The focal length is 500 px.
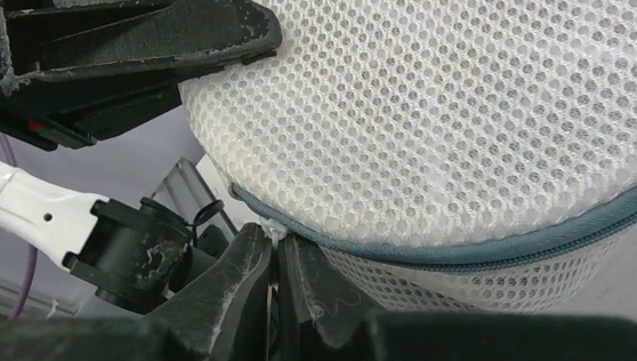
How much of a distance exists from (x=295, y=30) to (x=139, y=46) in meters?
0.049

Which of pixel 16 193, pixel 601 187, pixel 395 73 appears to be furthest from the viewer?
pixel 16 193

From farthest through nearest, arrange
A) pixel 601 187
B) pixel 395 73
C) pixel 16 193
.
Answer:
pixel 16 193 → pixel 395 73 → pixel 601 187

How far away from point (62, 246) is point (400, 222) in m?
0.336

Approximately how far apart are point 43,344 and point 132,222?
382 millimetres

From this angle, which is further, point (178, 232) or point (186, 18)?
point (178, 232)

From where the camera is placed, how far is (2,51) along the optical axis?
0.130 m

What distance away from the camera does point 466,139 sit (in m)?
0.134

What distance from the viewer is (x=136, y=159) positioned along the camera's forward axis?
0.700 metres

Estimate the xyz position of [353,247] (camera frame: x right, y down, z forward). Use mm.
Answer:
(9, 17, 131)

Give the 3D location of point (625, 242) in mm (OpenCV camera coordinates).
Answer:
(168, 34, 283)

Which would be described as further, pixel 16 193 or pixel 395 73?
pixel 16 193

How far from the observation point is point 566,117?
0.130m

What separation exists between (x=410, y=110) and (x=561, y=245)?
51mm

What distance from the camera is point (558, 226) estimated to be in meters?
0.122

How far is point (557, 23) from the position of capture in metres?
0.140

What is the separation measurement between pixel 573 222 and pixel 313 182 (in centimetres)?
6.5

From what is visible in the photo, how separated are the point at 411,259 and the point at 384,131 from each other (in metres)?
0.036

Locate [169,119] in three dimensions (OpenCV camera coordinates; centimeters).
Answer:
(-21.4, -8.8, 69.6)

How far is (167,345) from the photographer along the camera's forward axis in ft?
0.130

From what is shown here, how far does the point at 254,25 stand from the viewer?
0.151 metres

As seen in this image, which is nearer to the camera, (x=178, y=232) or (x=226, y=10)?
(x=226, y=10)

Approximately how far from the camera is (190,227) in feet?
1.388
